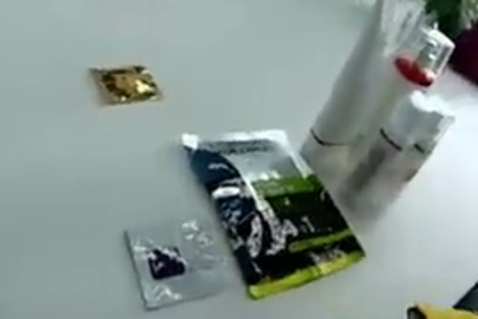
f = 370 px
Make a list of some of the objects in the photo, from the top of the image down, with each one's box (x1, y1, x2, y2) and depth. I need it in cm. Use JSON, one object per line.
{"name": "gold foil packet", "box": [90, 66, 161, 105], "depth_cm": 37.9}
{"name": "white bottle", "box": [336, 90, 437, 222], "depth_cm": 30.0}
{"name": "clear plastic packet", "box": [182, 129, 365, 298], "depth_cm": 28.4}
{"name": "clear plastic packet", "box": [126, 220, 235, 308], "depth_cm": 24.2}

